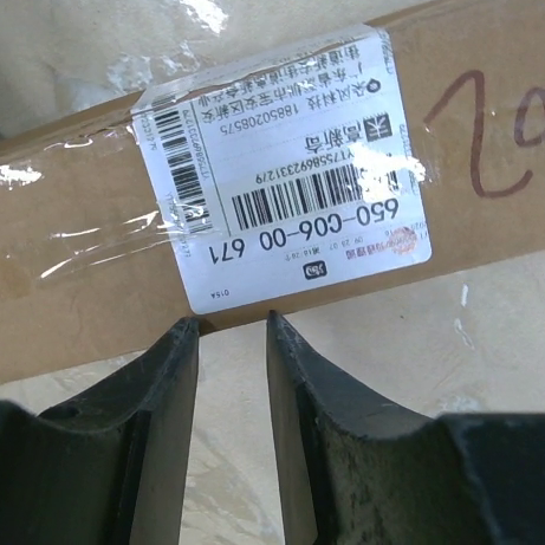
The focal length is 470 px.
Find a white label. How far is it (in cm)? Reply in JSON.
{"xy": [284, 172], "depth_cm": 13.0}
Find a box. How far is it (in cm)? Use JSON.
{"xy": [52, 240], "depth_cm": 14.5}
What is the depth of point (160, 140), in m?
0.133
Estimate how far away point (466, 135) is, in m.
0.125
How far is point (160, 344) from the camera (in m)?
0.115
